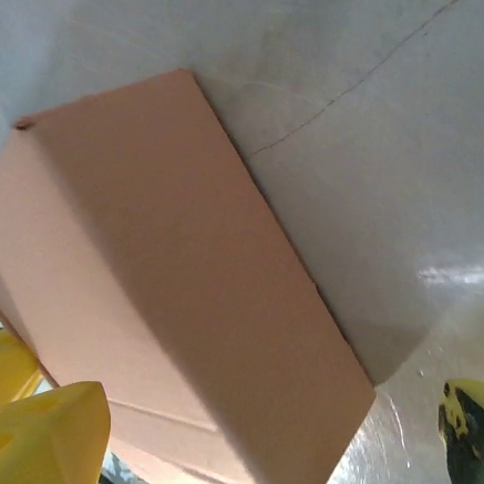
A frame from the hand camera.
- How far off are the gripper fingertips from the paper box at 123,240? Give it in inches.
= 1.8
